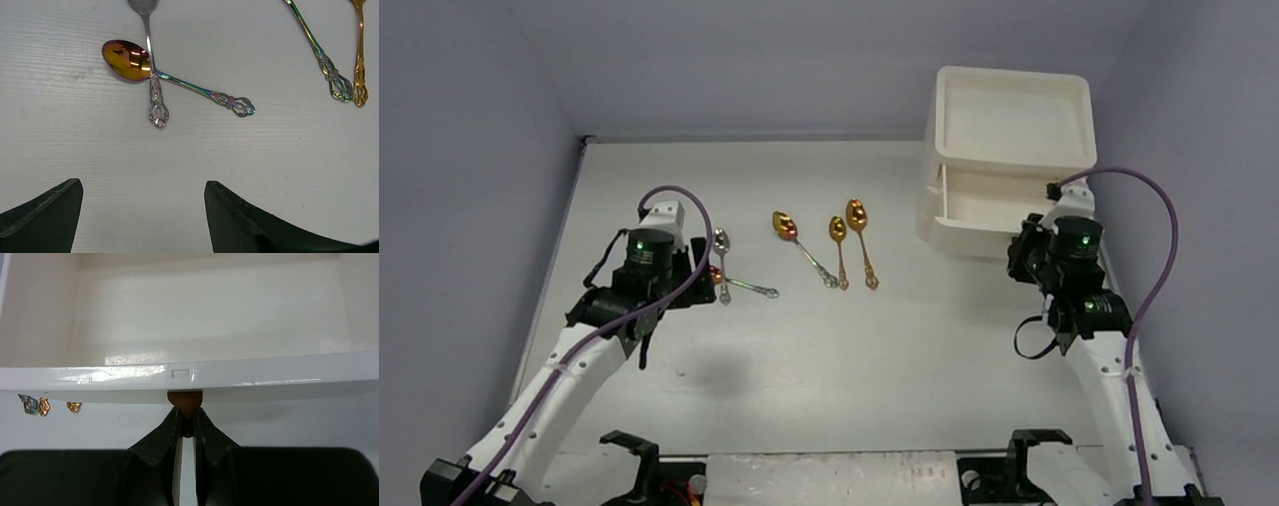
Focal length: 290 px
What is the distance that the fingertips are from the silver spoon seen at column 145, row 15?
around 200 mm
From where this photo was taken, how far away is the rainbow handle seen at column 188, row 85?
around 287 mm
From the wrist camera, does the rainbow handle seen at column 188, row 85 show up left or right of the gripper?
right
